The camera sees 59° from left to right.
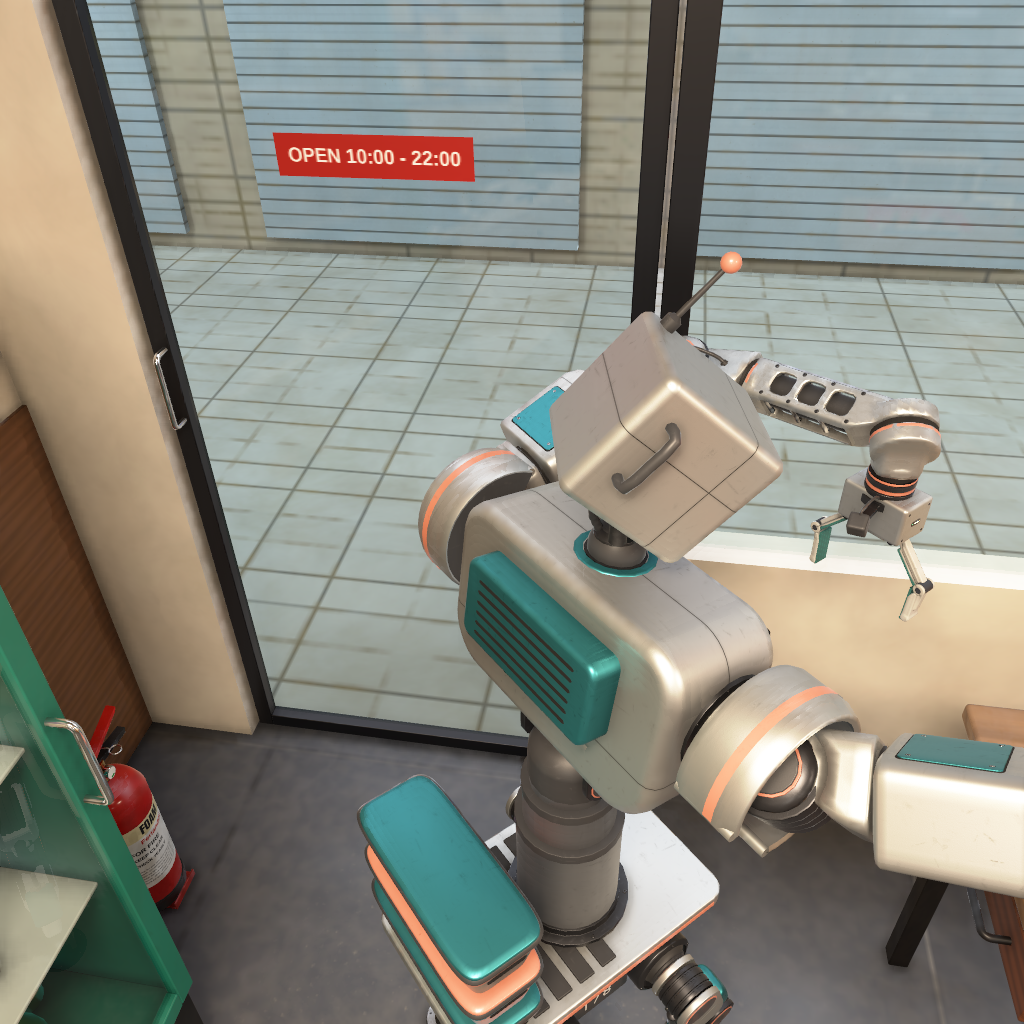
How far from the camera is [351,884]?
6.770 ft

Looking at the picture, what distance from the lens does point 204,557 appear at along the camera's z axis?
2.07m

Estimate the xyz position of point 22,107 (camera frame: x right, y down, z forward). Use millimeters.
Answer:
(-807, -667, 1477)

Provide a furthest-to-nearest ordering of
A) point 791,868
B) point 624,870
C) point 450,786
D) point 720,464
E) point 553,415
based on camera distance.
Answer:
point 450,786
point 791,868
point 624,870
point 553,415
point 720,464

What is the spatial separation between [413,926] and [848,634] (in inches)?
42.76

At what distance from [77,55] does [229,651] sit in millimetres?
1343

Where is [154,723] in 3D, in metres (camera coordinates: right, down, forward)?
(-0.979, 0.579, 2.454)

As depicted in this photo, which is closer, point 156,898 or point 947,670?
point 947,670

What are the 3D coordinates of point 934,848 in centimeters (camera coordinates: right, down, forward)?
(37.0, 29.5, 78.6)

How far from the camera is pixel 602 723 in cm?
100.3

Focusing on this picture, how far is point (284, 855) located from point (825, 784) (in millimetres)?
1603

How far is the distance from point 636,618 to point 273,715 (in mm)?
1691

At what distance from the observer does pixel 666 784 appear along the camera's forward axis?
99.1cm

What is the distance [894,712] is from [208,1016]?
158.1 centimetres

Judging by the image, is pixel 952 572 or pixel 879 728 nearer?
pixel 952 572

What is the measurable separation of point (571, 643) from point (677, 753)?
0.16 meters

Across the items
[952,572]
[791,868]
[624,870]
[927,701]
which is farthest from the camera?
[791,868]

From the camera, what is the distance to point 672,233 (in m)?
1.44

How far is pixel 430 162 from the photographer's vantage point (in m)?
1.47

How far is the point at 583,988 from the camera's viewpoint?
132.6cm

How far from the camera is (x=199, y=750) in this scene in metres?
2.38

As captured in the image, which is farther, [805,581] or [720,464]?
[805,581]

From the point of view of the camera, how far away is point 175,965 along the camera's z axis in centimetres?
152.2
